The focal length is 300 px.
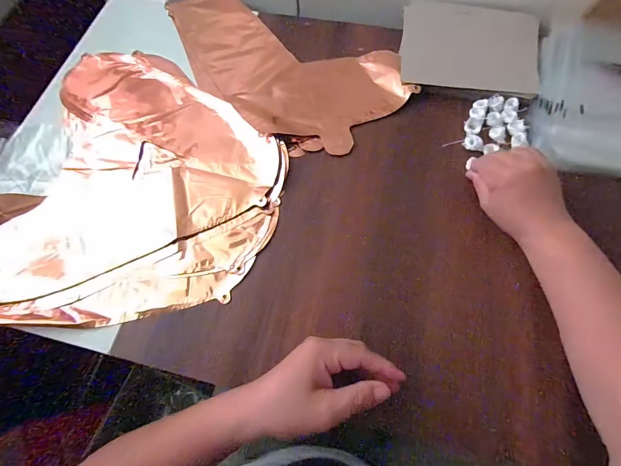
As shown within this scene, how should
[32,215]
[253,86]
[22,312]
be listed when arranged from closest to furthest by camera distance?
[22,312], [32,215], [253,86]

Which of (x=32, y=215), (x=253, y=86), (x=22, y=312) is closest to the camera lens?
(x=22, y=312)

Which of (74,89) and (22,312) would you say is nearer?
(22,312)

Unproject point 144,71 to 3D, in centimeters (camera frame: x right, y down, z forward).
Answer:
(-25.8, -25.1, 46.9)

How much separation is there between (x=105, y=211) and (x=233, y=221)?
15.9 centimetres

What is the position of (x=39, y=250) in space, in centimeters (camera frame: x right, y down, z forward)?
(-31.3, 2.0, 34.8)

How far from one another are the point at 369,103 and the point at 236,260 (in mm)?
284

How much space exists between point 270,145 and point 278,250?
0.14 m

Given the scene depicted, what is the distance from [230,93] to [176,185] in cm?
16.1

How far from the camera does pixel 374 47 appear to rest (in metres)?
0.47

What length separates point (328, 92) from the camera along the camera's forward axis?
1.440 ft

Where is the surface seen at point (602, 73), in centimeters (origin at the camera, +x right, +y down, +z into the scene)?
(38.1, -20.8, 39.4)

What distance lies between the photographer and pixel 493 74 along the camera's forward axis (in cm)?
48.5

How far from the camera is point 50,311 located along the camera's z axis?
1.098 ft

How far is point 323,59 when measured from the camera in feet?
1.54

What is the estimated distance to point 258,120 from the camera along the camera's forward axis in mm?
412

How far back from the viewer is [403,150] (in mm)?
409

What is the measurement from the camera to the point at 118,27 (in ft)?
1.73

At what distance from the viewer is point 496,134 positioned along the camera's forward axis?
0.40 metres

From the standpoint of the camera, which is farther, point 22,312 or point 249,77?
point 249,77

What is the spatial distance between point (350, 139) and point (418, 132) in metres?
0.10

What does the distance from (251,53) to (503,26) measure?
0.39 m
